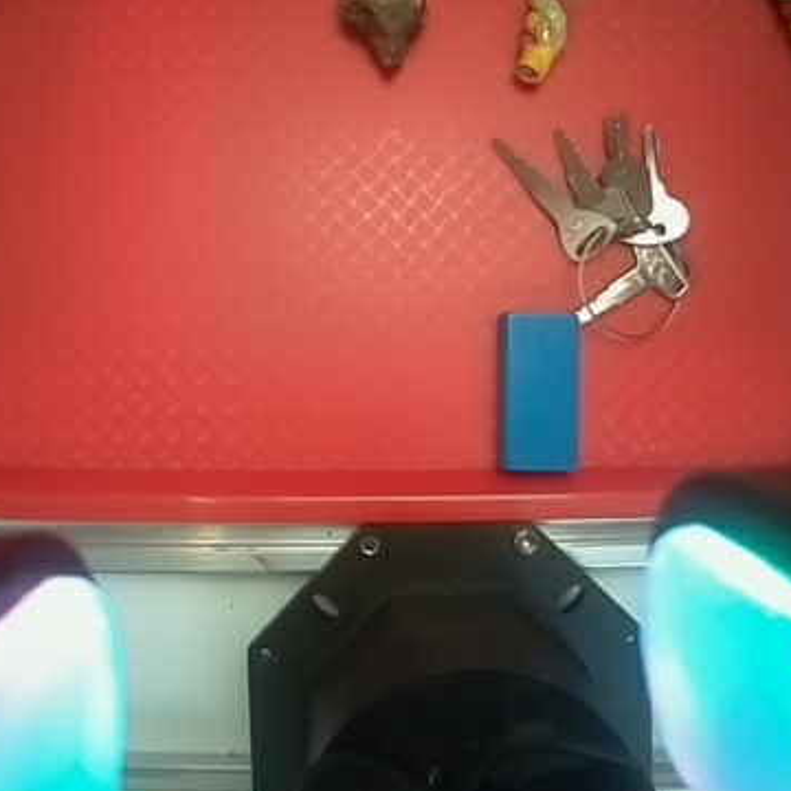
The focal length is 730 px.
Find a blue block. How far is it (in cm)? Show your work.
Pixel: (539, 390)
Opposite edges: (540, 313), (540, 473)
Size in pixels = 473 - 313 = 160 px
Physical size ~ 6.2 cm
Distance from the camera = focal length * physical size / size in pixels = 730 * 6.2 / 160 = 28.3 cm
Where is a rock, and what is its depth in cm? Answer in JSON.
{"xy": [383, 14], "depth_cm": 27.5}
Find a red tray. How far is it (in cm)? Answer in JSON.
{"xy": [163, 227], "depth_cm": 29.8}
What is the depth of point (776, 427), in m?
0.297
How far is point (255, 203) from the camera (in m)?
0.298
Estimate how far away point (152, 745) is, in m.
0.285
